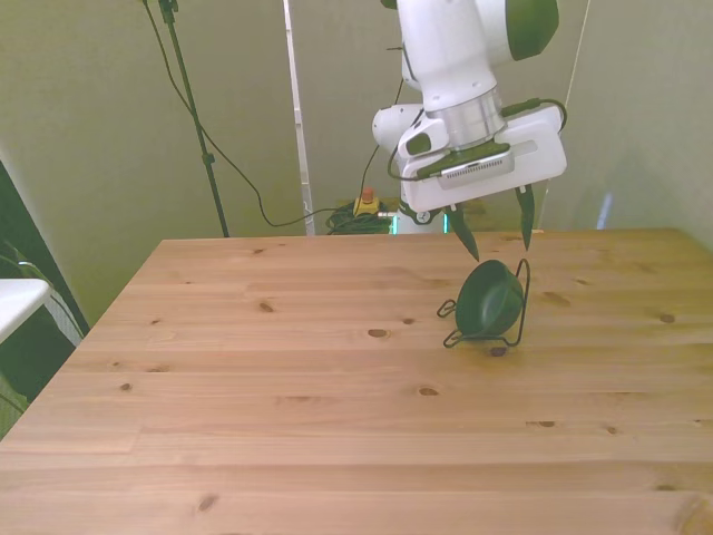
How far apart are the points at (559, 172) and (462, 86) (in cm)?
15.8
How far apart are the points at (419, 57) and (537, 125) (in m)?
0.155
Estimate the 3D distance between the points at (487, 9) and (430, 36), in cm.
10.5
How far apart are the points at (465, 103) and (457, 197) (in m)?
0.125
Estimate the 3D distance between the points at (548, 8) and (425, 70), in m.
0.161
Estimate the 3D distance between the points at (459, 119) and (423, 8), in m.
0.117
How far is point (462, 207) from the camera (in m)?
0.581
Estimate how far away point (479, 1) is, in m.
0.508
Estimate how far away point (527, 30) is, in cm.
49.8
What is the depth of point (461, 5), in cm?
45.0
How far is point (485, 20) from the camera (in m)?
0.506
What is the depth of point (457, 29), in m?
0.452
